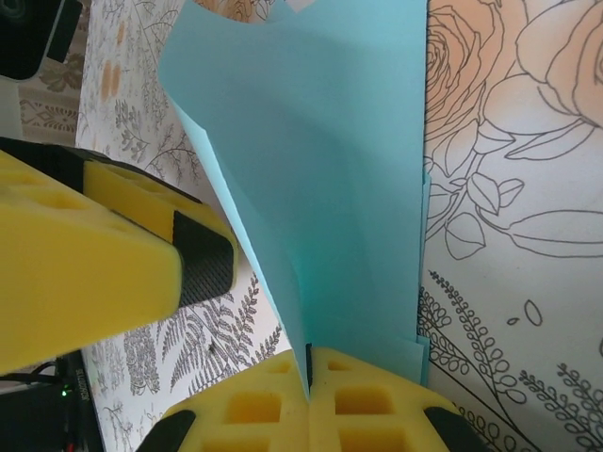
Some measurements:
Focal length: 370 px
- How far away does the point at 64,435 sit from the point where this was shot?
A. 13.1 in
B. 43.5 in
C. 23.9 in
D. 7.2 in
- A
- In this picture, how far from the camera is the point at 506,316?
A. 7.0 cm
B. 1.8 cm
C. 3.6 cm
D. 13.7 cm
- A
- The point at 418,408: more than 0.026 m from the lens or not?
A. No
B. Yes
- B
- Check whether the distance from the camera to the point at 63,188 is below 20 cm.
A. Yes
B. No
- A
